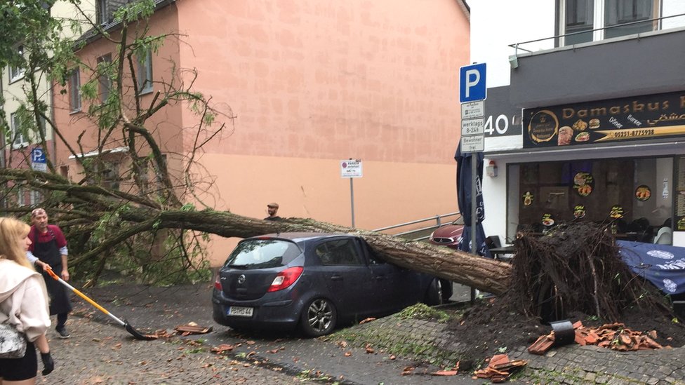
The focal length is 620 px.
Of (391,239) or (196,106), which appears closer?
(391,239)

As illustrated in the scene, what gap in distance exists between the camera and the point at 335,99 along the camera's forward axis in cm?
1948

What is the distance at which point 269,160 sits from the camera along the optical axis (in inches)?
700

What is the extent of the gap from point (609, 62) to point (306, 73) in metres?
10.1

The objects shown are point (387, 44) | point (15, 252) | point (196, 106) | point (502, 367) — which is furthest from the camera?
point (387, 44)

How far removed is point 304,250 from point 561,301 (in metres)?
3.35

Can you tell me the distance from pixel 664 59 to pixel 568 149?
7.17 ft

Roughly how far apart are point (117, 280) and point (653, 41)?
11626mm

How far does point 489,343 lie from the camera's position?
6598 mm

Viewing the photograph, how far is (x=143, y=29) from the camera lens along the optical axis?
56.2 feet

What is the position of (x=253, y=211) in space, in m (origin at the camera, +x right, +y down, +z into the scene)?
(-2.49, 0.53, 17.31)

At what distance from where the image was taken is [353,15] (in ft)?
65.2

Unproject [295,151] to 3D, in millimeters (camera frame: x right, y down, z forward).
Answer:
(-1382, -1226, 18406)

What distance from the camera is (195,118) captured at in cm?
1603

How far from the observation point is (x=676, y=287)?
23.0 feet

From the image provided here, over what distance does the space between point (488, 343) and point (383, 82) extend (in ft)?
49.5

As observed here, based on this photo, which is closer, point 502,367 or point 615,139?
point 502,367

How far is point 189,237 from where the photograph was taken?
12609 millimetres

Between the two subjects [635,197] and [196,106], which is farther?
[196,106]

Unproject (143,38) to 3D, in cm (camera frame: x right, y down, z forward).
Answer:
(-433, -335, 1354)

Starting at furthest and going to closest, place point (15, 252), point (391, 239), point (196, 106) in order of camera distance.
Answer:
point (196, 106)
point (391, 239)
point (15, 252)

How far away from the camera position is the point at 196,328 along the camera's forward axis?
8859mm

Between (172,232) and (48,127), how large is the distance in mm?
13236
